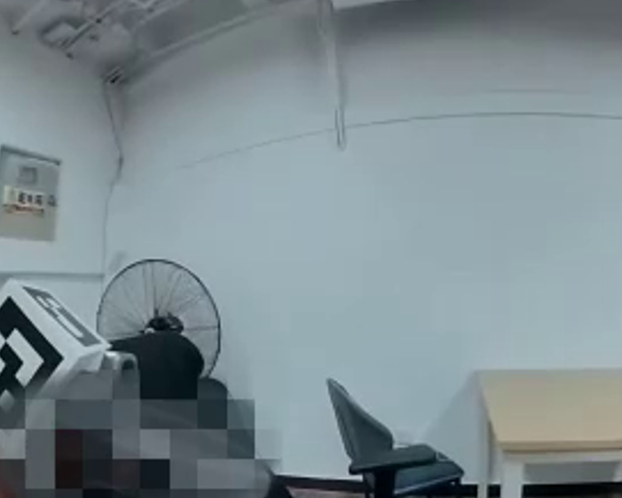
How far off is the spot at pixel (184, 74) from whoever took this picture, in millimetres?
Its depth is about 2674 mm.

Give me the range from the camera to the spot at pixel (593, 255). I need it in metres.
Maybe 1.430 m.

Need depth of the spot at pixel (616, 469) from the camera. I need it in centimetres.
Approximately 112.9 cm.

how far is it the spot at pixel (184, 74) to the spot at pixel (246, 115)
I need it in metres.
~0.771 m

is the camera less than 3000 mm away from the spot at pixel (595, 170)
yes

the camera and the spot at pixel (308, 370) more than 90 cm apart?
yes

